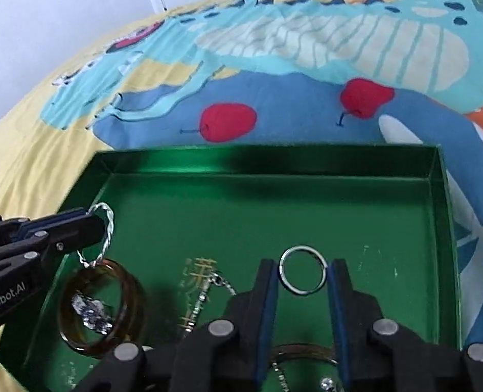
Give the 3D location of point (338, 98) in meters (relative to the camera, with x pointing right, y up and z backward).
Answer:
(0.085, 0.088, -0.262)

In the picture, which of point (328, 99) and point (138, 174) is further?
point (138, 174)

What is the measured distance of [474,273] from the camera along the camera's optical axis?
0.431 feet

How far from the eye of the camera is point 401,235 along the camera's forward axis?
0.173 meters

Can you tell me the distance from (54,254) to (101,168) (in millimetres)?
171

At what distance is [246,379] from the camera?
67 millimetres

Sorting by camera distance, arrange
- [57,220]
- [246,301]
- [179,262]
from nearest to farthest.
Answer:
1. [246,301]
2. [57,220]
3. [179,262]

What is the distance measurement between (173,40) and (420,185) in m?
0.557

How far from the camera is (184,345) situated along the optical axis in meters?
0.074

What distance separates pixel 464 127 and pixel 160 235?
9.43 inches

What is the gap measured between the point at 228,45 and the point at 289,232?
0.354 metres

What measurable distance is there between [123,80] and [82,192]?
0.994ft

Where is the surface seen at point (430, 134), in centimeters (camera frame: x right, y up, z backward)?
(13.2, 4.4, -19.0)

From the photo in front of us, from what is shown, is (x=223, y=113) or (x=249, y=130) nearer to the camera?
(x=249, y=130)

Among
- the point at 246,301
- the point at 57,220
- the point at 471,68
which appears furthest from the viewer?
the point at 471,68

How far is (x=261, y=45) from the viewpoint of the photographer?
40.6 centimetres

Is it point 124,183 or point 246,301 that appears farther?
point 124,183

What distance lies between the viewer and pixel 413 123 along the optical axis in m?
0.203

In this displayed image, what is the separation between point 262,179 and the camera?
0.238m

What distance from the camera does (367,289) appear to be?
16.1 cm

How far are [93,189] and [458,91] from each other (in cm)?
36.3

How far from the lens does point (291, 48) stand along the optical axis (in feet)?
1.195

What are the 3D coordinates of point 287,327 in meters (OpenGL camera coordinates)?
(0.023, -0.073, -0.162)
